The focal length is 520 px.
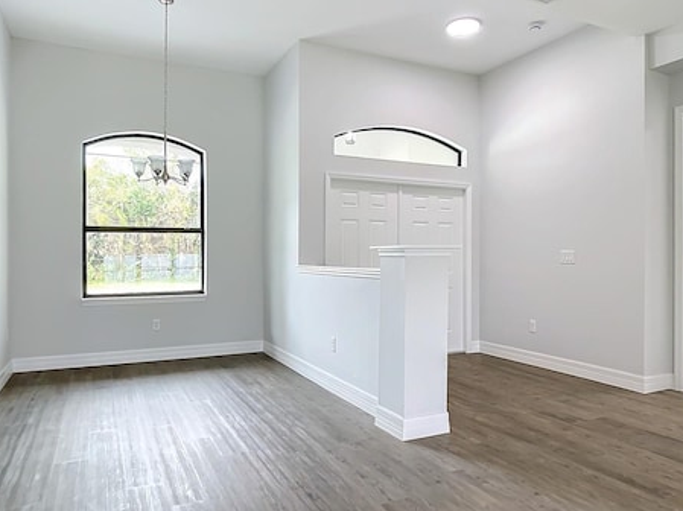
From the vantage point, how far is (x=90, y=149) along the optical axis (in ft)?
18.0

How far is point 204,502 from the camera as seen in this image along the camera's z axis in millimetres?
2412

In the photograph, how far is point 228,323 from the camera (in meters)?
5.99

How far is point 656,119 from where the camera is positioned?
4.32 m

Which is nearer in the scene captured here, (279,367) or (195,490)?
(195,490)

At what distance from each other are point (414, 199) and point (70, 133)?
3664mm

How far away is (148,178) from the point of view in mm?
5412

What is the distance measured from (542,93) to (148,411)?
4703mm

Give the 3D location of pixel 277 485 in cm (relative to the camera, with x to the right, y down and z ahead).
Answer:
(-31, 114, 257)

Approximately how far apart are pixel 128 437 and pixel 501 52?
4929 mm

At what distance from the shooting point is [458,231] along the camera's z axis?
6.03m

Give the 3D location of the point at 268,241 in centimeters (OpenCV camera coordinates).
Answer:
(-84, -17, 601)

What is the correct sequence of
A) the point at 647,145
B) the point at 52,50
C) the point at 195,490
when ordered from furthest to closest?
the point at 52,50 > the point at 647,145 > the point at 195,490

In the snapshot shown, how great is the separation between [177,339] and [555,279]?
408cm

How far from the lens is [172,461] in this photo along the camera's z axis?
2909mm

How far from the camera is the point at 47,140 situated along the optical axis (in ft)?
17.2

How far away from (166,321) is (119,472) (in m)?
3.07

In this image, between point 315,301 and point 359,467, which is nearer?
point 359,467

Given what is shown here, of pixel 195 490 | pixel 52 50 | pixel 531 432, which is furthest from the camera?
pixel 52 50

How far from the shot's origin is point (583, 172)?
4.81 m

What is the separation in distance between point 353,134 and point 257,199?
1.42m

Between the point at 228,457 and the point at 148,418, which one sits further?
the point at 148,418

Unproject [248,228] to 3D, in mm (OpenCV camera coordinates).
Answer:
(-1080, -312, 6069)
